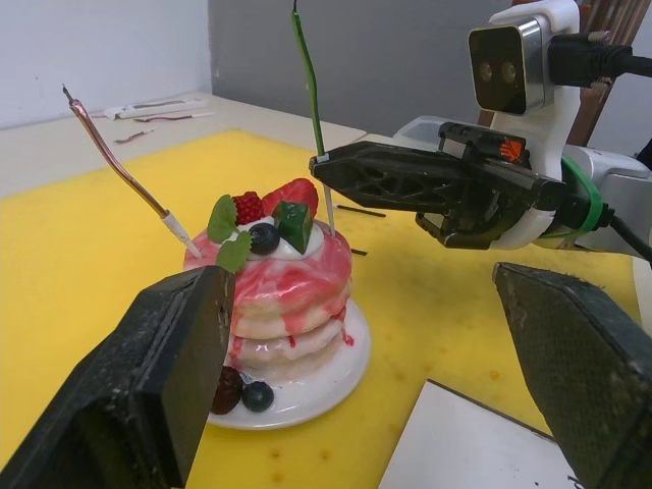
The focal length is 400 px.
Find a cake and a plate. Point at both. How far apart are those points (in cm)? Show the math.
Cake: at (290, 267), depth ~ 17.2 cm
Plate: at (311, 396), depth ~ 18.2 cm
Offset in the image plane ~ 6.0 cm
Depth offset = 18.2 - 17.2 = 1.0 cm
Distance = sqrt(offset in the image plane**2 + depth offset**2) = sqrt(6.0**2 + 1.0**2) = 6.1 cm
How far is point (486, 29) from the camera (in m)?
0.184
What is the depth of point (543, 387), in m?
0.080
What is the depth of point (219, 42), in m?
0.869
